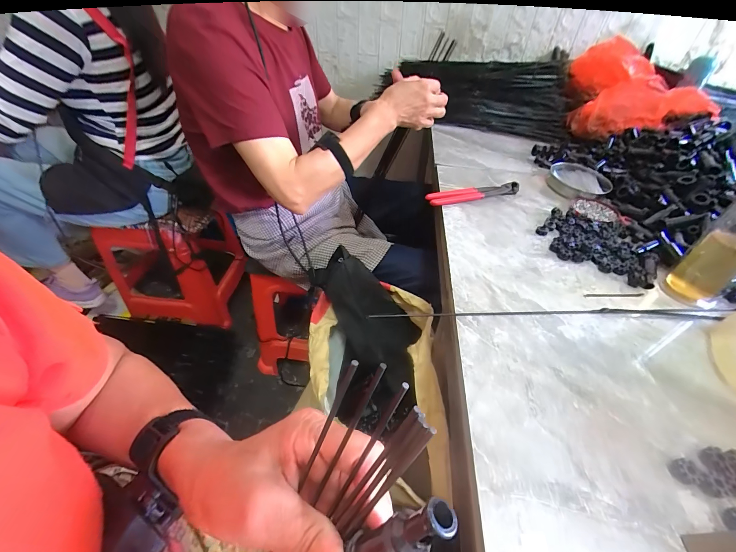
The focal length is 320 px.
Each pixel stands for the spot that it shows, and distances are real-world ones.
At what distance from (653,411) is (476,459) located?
0.204m

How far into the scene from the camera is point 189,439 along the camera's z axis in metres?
0.227

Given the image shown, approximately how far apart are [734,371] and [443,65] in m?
1.052

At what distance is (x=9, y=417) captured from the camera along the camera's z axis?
6.59 inches

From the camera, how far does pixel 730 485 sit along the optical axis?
10.49 inches

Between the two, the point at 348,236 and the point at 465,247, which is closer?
the point at 465,247

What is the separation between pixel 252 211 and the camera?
72.7 cm

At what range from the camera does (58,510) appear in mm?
179

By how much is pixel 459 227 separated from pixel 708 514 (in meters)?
0.426

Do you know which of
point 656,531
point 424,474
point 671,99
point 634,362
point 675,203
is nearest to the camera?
point 656,531

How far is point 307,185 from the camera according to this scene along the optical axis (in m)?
0.538

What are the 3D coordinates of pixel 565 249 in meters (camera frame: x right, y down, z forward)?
(0.315, -0.042, 0.501)

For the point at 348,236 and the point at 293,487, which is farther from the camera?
the point at 348,236

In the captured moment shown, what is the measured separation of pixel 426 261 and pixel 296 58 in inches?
19.46

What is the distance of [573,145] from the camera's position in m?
0.819

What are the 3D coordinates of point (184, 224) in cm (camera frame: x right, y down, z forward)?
(-57.9, -16.2, 99.6)

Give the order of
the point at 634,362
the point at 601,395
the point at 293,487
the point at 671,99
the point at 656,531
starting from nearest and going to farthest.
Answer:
1. the point at 293,487
2. the point at 656,531
3. the point at 601,395
4. the point at 634,362
5. the point at 671,99

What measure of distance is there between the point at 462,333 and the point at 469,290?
7.9 centimetres

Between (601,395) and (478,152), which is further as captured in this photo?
(478,152)

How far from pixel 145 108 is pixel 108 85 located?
12.7 centimetres

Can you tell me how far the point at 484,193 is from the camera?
0.627m

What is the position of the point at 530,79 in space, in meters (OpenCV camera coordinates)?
(0.502, -0.608, 0.975)

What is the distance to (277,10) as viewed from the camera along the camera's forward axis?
62.5 centimetres
